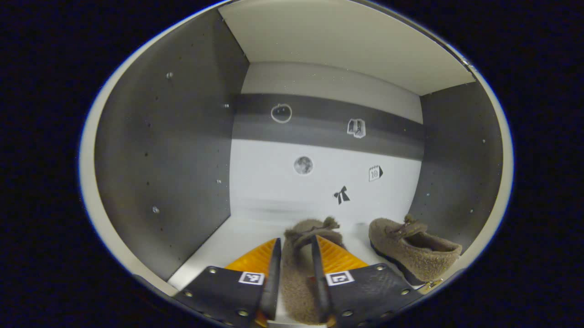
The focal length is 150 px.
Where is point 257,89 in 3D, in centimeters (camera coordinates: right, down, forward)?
(-4.3, -10.8, 15.6)

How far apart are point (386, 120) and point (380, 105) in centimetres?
2.5

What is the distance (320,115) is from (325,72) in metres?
0.072

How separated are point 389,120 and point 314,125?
0.383ft

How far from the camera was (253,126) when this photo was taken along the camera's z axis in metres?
0.166

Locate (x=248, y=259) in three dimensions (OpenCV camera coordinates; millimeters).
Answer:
(-28, 71, 75)

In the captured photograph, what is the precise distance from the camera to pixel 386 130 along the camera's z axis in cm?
17.1

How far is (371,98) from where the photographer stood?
160 mm

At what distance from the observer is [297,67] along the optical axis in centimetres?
15.0

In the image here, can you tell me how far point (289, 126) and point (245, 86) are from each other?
0.277ft

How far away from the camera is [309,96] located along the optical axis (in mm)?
160

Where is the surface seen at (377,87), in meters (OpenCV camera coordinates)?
(0.124, -0.130, 0.155)

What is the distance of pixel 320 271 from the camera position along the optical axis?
0.194 ft

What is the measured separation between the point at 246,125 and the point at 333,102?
0.114 meters

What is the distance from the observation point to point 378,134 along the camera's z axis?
0.565 feet

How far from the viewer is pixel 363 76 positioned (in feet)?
0.499

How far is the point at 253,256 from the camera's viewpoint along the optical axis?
0.266 feet

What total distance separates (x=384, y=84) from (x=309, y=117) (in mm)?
140
